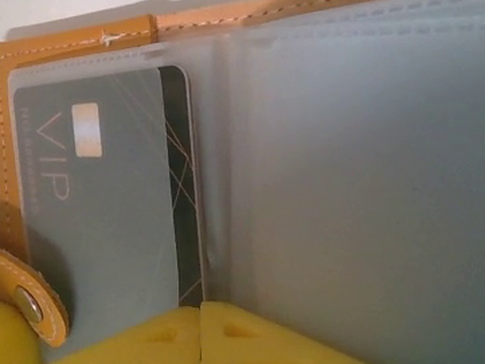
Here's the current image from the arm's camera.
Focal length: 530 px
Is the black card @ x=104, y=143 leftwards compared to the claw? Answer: Yep.
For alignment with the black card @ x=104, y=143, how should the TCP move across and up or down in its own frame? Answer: Left 1.9 centimetres, up 2.5 centimetres.
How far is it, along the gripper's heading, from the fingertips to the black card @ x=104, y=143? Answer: 2.5 centimetres.
